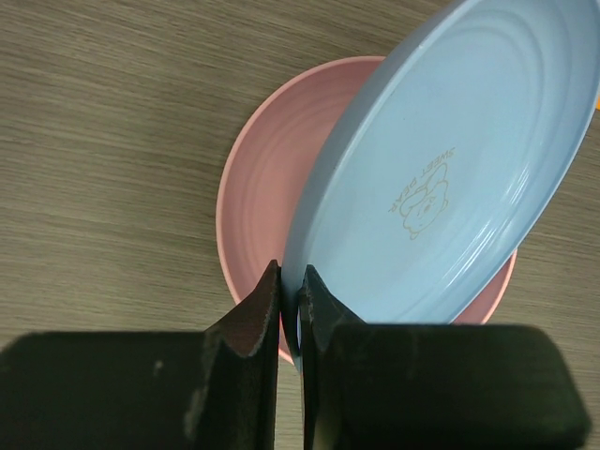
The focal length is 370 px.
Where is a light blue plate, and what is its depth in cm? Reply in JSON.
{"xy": [438, 169], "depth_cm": 17.6}
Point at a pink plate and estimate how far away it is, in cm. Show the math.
Position in the image: (277, 144)
Edges: (223, 272), (327, 63)
Apparent size = √((327 - 223)² + (272 - 63)²) = 233 px
Real size ≈ 13.7 cm
Distance = focal length · real size / apparent size = 370 · 13.7 / 233 = 21.8 cm
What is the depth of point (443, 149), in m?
0.169
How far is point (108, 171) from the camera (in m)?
0.210
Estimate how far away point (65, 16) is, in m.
0.202
